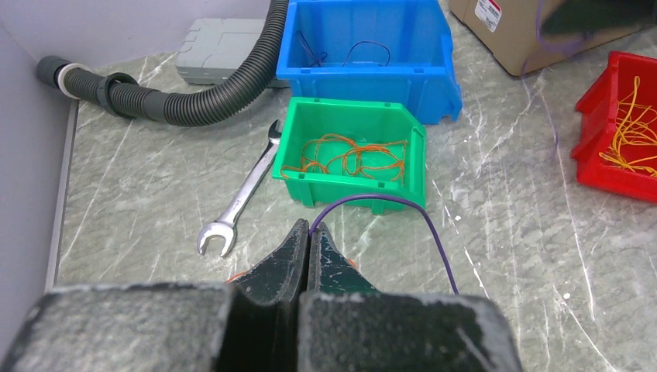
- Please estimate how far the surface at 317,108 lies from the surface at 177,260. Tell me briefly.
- Best guess: 26.2 cm.
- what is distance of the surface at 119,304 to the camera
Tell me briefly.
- Depth: 3.3 cm.
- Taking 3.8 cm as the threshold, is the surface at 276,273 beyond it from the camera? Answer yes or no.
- Yes.
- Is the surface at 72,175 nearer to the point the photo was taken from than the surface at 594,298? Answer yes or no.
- No.
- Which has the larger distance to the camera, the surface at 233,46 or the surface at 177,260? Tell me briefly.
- Probably the surface at 233,46.
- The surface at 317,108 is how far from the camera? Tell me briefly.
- About 42.9 cm.
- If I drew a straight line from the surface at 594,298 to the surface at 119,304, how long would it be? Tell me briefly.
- 47.6 cm
